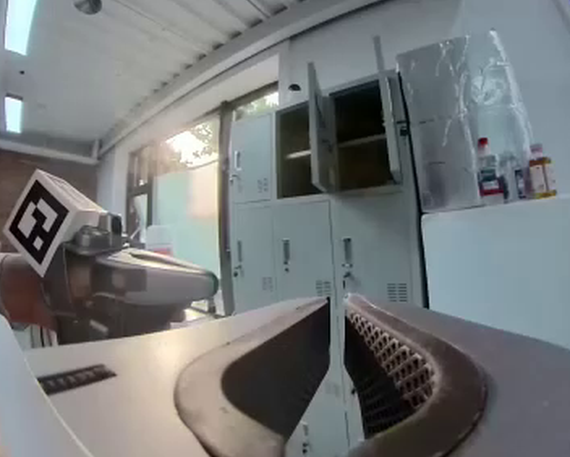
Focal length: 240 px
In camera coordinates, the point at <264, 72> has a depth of 193.4 centimetres.
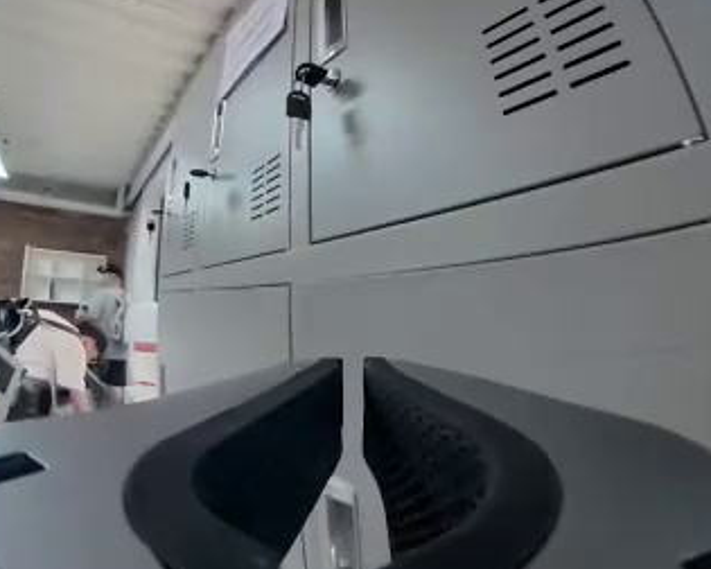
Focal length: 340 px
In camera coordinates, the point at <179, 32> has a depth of 155.8 centimetres.
